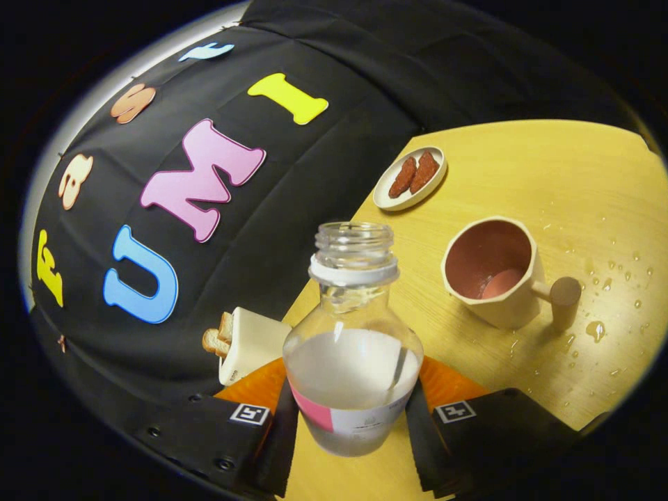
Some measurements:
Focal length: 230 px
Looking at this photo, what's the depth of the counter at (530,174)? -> about 23 cm
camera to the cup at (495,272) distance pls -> about 21 cm
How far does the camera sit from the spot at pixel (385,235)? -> about 8 cm
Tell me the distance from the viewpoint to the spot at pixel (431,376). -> about 9 cm
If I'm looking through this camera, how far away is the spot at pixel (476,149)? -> about 37 cm
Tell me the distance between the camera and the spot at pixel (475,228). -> about 17 cm
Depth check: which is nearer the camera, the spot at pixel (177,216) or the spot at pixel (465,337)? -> the spot at pixel (465,337)
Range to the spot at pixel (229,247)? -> about 63 cm
